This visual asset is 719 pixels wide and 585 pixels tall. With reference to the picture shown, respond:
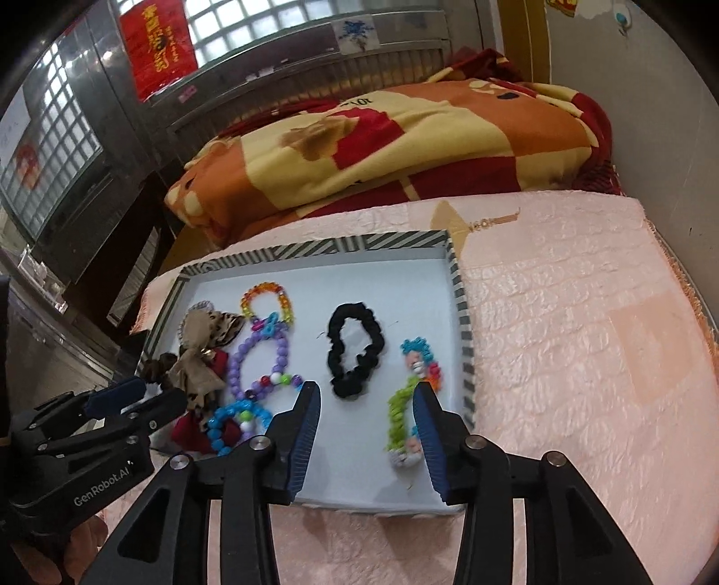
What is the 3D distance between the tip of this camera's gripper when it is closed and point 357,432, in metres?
0.08

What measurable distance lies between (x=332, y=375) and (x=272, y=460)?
14.3cm

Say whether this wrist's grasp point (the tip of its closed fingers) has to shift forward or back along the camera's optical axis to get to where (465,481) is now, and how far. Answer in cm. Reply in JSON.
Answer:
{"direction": "back", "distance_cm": 6.4}

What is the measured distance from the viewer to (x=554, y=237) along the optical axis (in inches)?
9.62

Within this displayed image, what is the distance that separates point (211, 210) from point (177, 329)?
0.507ft

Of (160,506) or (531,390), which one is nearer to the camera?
(160,506)

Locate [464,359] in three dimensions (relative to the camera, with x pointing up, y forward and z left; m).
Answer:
(-0.028, 0.181, -0.070)

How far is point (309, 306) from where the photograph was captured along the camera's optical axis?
0.27 metres

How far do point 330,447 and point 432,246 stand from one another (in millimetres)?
197

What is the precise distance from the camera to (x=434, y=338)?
0.22 meters

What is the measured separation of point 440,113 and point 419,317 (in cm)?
23.4

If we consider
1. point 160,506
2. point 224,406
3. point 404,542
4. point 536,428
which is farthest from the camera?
point 224,406

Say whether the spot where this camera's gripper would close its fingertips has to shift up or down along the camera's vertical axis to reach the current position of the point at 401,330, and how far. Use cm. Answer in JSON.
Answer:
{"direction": "up", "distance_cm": 2.6}

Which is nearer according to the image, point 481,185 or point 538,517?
point 538,517

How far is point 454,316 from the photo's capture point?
0.721 feet

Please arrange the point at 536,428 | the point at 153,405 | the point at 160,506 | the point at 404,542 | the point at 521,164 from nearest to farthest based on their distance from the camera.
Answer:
the point at 160,506
the point at 153,405
the point at 404,542
the point at 536,428
the point at 521,164

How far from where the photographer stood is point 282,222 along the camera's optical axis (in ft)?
1.04

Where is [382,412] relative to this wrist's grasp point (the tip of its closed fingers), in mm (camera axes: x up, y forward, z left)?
(-33, 67, -14)

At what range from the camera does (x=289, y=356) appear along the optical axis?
0.785 ft

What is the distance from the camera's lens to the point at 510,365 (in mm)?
194

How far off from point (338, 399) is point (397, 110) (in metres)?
0.33

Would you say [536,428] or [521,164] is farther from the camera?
[521,164]

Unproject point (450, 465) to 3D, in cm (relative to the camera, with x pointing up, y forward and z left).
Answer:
(-4.4, 7.1, -2.6)

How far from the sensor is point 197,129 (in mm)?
425

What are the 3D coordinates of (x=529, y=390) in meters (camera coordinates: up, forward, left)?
(-0.055, 0.180, -0.128)

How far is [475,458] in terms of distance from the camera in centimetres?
6.9

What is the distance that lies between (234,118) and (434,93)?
0.41m
